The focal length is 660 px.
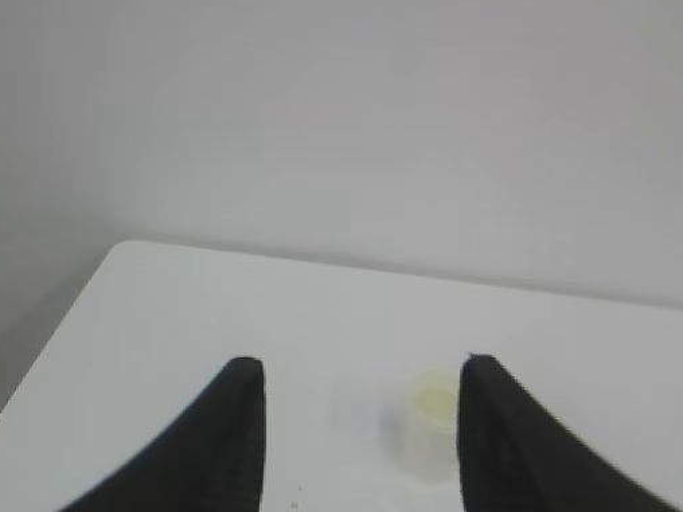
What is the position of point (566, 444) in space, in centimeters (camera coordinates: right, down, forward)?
(3.0, 2.5, 8.8)

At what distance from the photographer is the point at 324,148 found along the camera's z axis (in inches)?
31.72

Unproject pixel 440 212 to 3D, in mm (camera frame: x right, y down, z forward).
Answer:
(128, -56, 849)

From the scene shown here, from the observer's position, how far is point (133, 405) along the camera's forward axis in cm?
65.8

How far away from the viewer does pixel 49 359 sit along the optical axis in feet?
2.28

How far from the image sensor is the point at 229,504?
0.09 meters

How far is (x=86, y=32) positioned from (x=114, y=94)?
0.07 meters

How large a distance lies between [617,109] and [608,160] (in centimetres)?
6.5

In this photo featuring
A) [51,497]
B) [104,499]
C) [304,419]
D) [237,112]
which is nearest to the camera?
[104,499]

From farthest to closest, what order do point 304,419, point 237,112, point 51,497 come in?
point 237,112, point 304,419, point 51,497

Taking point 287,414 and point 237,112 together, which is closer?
point 287,414

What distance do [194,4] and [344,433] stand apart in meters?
0.48

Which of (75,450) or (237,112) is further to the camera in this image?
(237,112)

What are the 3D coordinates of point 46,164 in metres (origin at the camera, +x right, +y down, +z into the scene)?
(-0.374, -0.116, 0.846)

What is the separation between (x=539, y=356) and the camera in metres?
0.78

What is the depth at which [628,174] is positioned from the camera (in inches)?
31.25

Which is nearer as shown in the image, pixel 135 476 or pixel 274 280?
pixel 135 476

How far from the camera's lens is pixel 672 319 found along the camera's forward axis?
87.5cm

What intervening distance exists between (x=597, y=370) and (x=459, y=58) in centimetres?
39.3

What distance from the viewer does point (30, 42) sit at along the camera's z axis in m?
0.75

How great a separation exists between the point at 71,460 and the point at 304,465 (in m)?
0.20

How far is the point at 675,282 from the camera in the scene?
34.91 inches

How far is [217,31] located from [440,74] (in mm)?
254
